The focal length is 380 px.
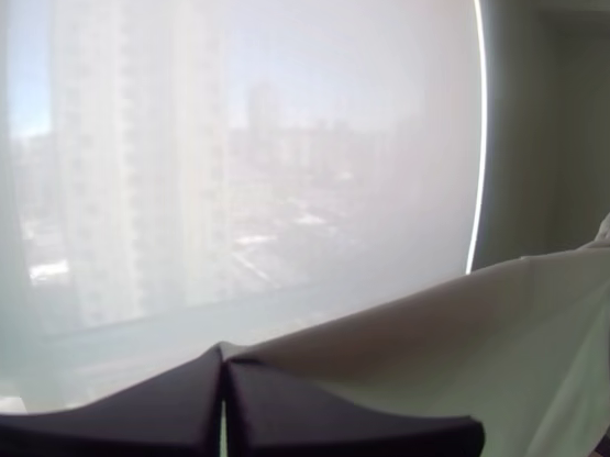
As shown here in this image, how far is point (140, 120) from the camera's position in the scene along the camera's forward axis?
59.1cm

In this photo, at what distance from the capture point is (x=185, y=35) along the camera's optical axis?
0.597 m

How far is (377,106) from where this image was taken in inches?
34.25

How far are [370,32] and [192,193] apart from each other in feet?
1.866

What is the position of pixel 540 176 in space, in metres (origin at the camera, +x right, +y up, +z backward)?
(0.970, 0.227, -1.320)

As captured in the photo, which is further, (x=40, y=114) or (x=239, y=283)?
(x=239, y=283)

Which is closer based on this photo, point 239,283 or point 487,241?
point 239,283

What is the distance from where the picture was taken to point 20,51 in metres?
0.441

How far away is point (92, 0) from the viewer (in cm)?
48.7

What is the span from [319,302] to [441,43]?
2.640 feet

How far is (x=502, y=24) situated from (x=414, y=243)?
89.5 cm

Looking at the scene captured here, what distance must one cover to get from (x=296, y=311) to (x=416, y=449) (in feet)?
2.814

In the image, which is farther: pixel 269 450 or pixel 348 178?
pixel 348 178

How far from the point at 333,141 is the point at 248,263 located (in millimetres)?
324

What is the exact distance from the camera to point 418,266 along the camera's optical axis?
1095mm

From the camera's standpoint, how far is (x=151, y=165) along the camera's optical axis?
62.1 cm

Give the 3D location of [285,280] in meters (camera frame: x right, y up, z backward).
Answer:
(-0.043, -0.116, -0.844)

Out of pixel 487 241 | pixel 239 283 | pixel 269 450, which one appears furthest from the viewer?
pixel 487 241

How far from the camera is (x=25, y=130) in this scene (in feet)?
1.580

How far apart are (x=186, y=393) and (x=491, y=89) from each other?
135.5 centimetres

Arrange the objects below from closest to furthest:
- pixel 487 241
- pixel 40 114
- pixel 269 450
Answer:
pixel 269 450 → pixel 40 114 → pixel 487 241

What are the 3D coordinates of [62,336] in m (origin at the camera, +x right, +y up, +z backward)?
(-0.451, -0.202, -0.585)

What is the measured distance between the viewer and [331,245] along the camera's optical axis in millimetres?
892
